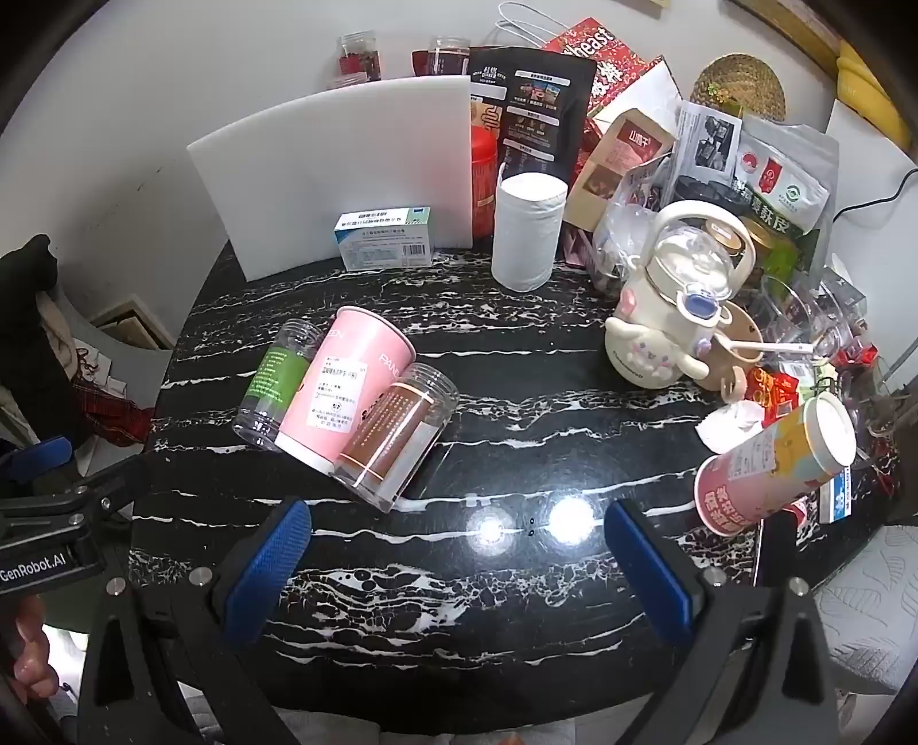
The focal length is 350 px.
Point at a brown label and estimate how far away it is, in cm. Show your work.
Pixel: (403, 407)
Opposite edges: (361, 467), (414, 388)
Size in pixels = sqrt((414 - 361)^2 + (467 - 388)^2) = 95 px
Physical size: about 7.7 cm
Distance from the camera = focal length * physical size / size in pixels = 350 * 7.7 / 95 = 28.4 cm
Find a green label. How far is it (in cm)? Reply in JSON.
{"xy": [281, 371], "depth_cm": 30.8}
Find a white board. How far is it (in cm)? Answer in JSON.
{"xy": [281, 172], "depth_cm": 33.2}
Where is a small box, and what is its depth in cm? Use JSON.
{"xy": [380, 239], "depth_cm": 40.7}
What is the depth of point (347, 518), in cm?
29.3
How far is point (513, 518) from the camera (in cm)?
28.9
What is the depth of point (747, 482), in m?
0.213
